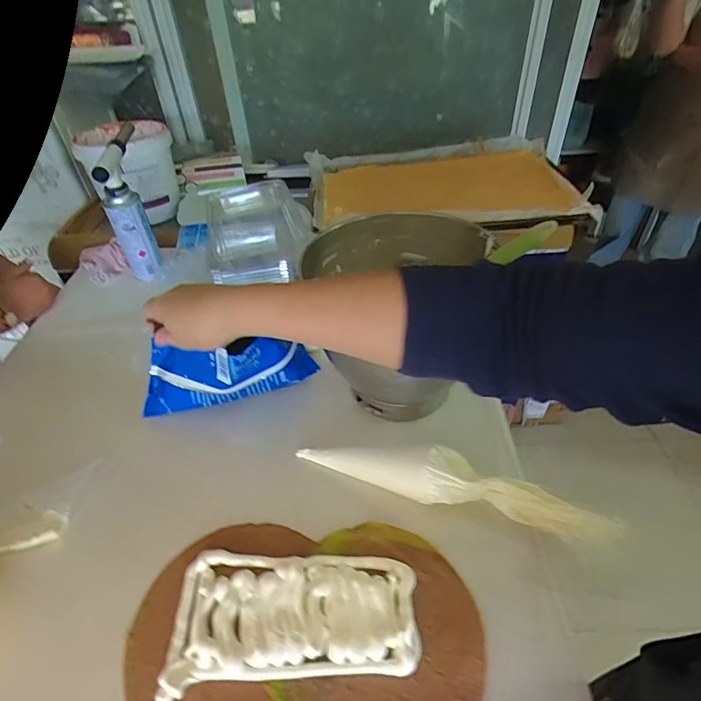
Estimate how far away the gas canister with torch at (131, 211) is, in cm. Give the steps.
Edge pixels: (118, 132), (149, 281)
Actual size ≈ 29.9 cm
Apparent size = √((149 − 118)² + (281 − 132)²) = 152 px
Focal length ≈ 450 px
Depth = focal length × actual size ÷ apparent size = 450 × 29.9 ÷ 152 = 88.5 cm
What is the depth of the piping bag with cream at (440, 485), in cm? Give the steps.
Edge pixels: (340, 447), (618, 538)
Actual size ≈ 33.5 cm
Apparent size = √((618 − 340)² + (538 − 447)²) = 293 px
Depth = focal length × actual size ÷ apparent size = 450 × 33.5 ÷ 293 = 51.5 cm
